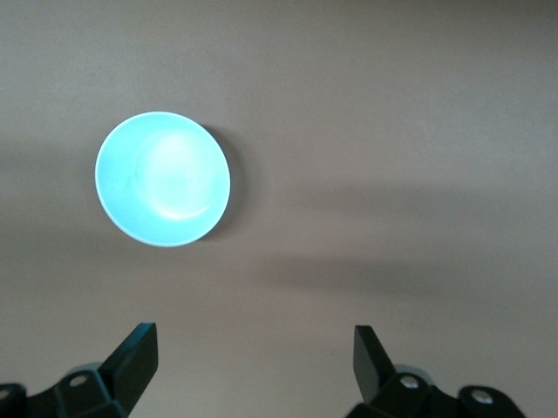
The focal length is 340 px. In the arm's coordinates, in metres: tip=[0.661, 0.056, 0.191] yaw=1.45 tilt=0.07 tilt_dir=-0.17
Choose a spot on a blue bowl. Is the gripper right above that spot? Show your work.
Blue bowl: pixel (161, 169)
Spot straight below the gripper: (269, 234)
Error right in the image ≈ -0.106 m
Error up in the image ≈ 0.069 m
Image right, in the arm's axes = (cos(yaw), sin(yaw)) = (cos(1.45), sin(1.45)) = (0.121, 0.993)
Image up, in the arm's axes = (-sin(yaw), cos(yaw)) = (-0.993, 0.121)
Move = error right × image right + error up × image up = -0.106 × (0.121, 0.993) + 0.069 × (-0.993, 0.121) = (-0.081, -0.097) m
Goal = tip + move = (0.661, 0.056) + (-0.081, -0.097) = (0.580, -0.041) m
Length of the move = √((-0.081)² + (-0.097)²) = 0.126 m
Lined up (within 0.02 m)? 0.126 ≥ 0.02, so no
